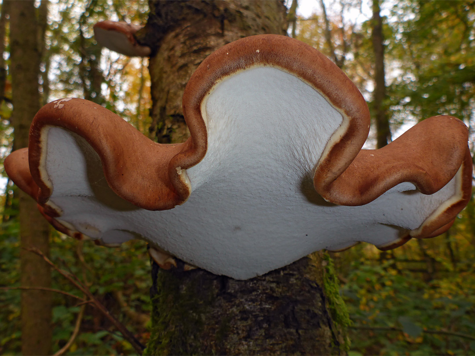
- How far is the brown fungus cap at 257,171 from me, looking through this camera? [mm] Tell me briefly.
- 199 millimeters, roughly.
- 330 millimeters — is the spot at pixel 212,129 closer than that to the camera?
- Yes
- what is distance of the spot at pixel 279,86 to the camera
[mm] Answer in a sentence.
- It's roughly 160 millimeters from the lens.
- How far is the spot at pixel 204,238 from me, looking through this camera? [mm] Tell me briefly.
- 259 millimeters.
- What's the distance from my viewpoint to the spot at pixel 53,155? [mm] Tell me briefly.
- Roughly 198 millimeters.
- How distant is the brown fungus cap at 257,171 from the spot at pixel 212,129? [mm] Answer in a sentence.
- I get 41 millimeters.
